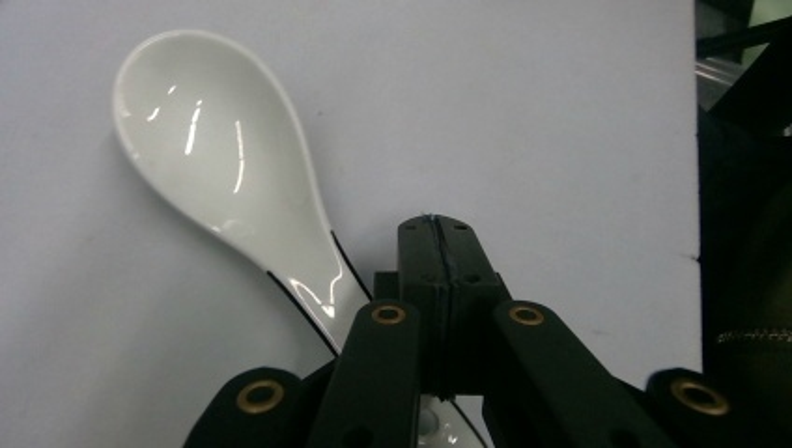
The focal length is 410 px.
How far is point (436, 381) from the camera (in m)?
0.077
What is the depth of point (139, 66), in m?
0.089
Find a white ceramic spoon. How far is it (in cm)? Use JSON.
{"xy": [208, 124], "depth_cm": 9.3}
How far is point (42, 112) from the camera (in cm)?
11.7
